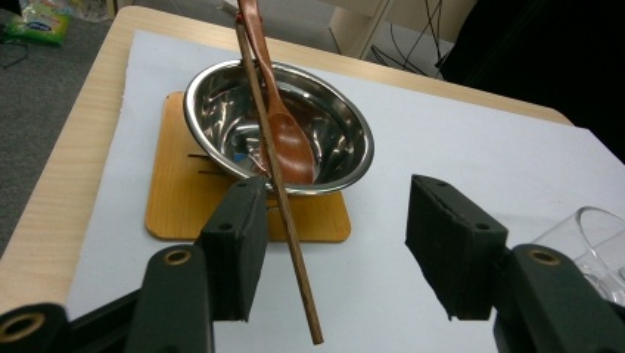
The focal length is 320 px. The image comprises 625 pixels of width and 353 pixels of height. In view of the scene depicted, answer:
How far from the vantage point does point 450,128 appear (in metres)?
0.40

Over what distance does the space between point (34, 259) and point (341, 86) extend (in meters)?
0.32

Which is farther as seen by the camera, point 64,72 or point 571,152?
point 64,72

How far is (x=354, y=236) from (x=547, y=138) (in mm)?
425

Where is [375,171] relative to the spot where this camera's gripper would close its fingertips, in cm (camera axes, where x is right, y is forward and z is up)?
(5.0, 18.6, 1.3)

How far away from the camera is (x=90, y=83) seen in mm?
280

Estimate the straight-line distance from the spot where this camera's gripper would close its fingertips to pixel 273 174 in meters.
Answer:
0.07

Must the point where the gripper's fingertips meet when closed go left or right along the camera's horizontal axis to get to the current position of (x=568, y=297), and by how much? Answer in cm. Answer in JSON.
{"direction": "right", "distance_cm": 3.6}

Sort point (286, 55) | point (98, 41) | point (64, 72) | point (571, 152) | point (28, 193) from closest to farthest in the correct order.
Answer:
1. point (286, 55)
2. point (571, 152)
3. point (28, 193)
4. point (64, 72)
5. point (98, 41)

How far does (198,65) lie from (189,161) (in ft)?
0.42

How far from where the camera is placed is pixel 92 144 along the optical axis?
240mm

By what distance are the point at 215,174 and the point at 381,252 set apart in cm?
13.6

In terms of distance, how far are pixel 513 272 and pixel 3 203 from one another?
107.9 centimetres

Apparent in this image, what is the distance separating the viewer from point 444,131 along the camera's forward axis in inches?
15.42

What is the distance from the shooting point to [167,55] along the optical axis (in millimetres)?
307

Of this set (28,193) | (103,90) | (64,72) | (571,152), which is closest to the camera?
(103,90)

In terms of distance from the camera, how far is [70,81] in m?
1.11

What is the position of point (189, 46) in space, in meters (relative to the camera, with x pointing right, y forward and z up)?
(-0.126, 0.328, 0.135)

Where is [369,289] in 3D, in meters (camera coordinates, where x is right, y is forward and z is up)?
(0.039, 0.218, -0.077)

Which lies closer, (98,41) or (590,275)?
(590,275)

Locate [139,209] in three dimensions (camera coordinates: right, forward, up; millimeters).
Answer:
(-108, 200, -21)

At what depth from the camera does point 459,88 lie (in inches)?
21.93

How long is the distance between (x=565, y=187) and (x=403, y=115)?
235 millimetres

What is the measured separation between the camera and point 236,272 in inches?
2.87

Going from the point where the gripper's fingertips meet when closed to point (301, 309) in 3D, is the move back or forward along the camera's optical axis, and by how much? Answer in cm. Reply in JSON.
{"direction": "forward", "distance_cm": 8.0}

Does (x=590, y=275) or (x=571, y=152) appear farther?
(x=571, y=152)

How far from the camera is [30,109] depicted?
3.218 feet
